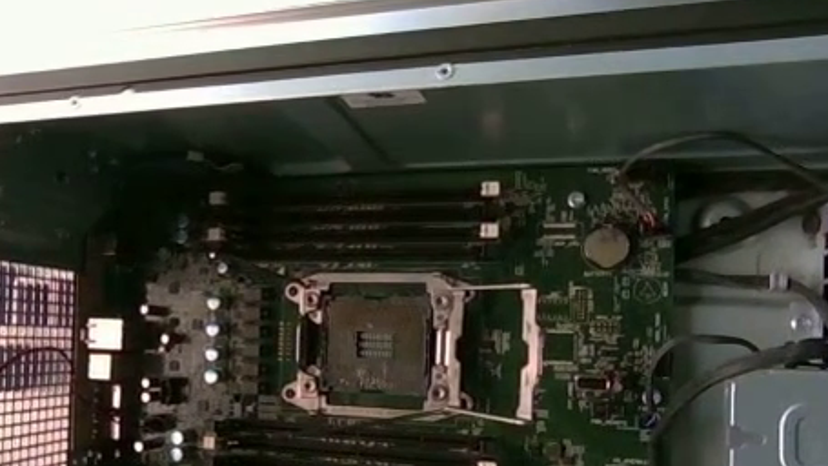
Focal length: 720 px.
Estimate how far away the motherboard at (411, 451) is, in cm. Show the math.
True span ≈ 29.1 cm
Edge pixels: (133, 456), (646, 447)
Apparent span = √((646 − 133)² + (456 − 447)²) = 513 px
Distance = focal length × true span ÷ apparent span = 720 × 29.1 ÷ 513 = 40.8 cm
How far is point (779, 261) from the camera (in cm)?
35.8
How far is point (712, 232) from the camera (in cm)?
35.8
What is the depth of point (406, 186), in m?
0.394
